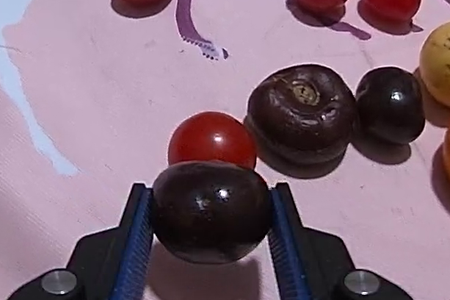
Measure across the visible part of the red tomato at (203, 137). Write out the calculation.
Actual span ≈ 2.7 cm
Opposite edges: (171, 136), (253, 141)
Span in the image = √((253 - 171)² + (141 - 136)²) = 82 px
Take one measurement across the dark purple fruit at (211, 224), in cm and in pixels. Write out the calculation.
Actual span ≈ 2.6 cm
Opposite edges: (211, 161), (211, 263)
Span in the image = 263 - 161 = 102 px
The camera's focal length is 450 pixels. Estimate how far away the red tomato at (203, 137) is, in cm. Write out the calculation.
Distance = focal length × actual span / span in the image = 450 × 2.7 / 82 = 14.8 cm
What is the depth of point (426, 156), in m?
0.17
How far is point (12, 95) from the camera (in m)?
0.18
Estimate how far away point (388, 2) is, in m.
0.21
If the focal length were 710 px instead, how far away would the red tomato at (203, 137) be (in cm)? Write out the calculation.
Distance = focal length × actual span / span in the image = 710 × 2.7 / 82 = 23.4 cm
